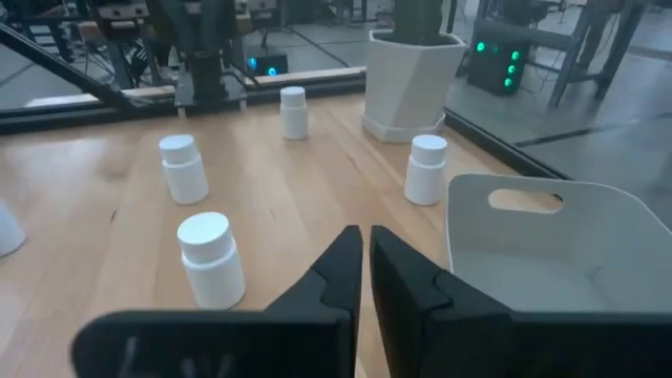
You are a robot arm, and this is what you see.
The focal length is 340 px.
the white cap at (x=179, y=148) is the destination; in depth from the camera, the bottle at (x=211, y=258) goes farther
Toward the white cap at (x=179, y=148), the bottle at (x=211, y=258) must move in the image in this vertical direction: up.
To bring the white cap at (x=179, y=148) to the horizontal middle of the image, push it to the right.
